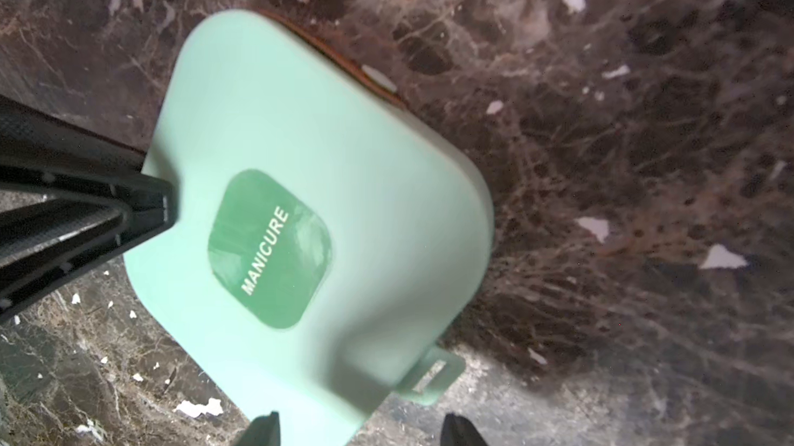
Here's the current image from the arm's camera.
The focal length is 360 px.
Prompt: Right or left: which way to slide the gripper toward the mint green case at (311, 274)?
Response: left

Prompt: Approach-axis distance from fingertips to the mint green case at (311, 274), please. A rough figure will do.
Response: roughly 1 in

